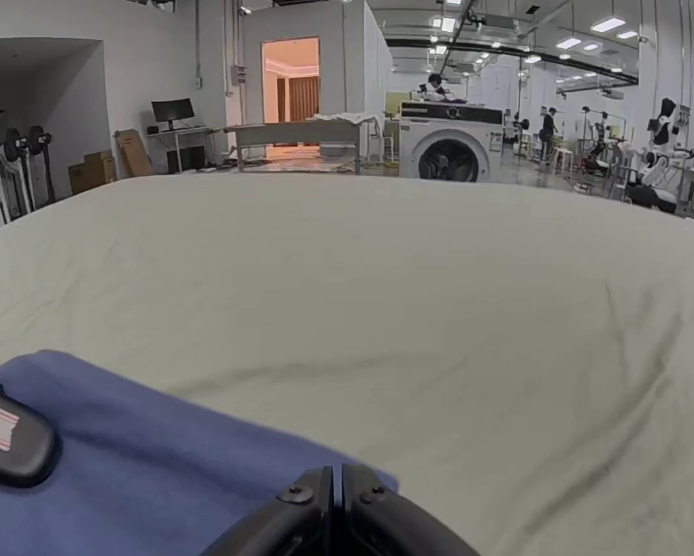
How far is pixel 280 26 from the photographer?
5.99 meters

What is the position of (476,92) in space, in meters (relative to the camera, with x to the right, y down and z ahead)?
(2.734, -3.981, 6.997)

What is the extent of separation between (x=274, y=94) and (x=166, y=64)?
2354 mm

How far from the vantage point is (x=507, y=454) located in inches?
6.91

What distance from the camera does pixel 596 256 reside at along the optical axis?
453 millimetres

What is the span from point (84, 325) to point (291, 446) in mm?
252

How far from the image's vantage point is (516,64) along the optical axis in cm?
670.1

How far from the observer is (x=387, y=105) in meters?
7.27

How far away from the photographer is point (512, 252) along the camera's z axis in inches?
17.78

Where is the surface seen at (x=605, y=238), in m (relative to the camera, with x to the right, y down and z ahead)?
(0.442, -0.076, 0.535)

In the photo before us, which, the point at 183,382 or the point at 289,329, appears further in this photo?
the point at 289,329

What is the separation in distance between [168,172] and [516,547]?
669.9 cm

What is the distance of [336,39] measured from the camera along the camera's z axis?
6019 mm

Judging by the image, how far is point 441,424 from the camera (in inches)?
7.82

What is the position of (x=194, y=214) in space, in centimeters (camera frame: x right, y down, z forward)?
(-27.7, -11.9, 63.6)

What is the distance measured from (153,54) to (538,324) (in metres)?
6.96

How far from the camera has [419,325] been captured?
293mm

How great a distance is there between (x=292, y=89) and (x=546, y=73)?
17.844ft

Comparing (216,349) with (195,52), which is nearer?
(216,349)

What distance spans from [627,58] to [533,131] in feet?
10.80

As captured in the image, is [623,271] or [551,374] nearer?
[551,374]

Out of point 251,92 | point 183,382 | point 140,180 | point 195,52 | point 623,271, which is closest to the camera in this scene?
point 183,382

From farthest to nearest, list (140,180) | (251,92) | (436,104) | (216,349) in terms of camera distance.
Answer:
1. (251,92)
2. (436,104)
3. (140,180)
4. (216,349)
